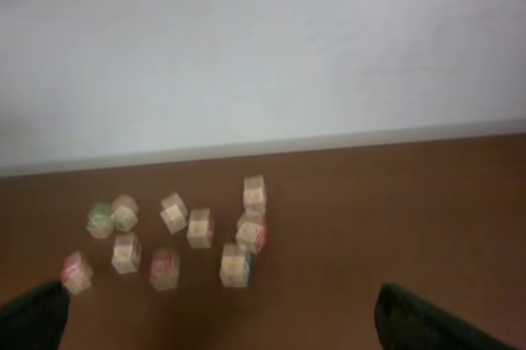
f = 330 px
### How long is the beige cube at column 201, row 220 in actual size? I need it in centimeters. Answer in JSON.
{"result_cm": 6}

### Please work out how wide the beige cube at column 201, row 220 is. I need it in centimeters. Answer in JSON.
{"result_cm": 4}

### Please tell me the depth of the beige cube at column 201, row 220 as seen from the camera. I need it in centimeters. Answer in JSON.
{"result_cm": 48}

